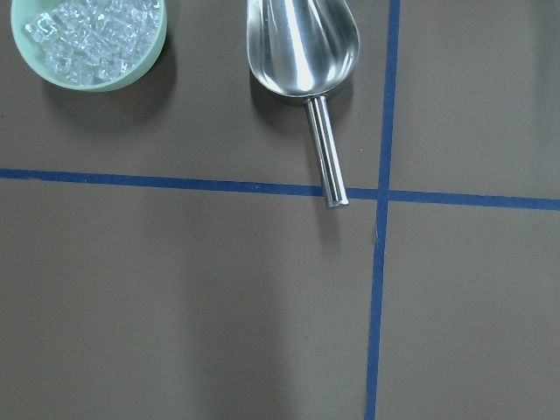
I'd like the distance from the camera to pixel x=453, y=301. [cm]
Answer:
37 centimetres
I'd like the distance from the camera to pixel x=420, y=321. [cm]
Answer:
37 centimetres
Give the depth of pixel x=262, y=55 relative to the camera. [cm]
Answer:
36 centimetres
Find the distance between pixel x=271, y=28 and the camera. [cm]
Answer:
36 centimetres
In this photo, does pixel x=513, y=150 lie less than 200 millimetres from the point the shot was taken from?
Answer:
No
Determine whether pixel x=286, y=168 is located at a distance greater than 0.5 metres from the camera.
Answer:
No
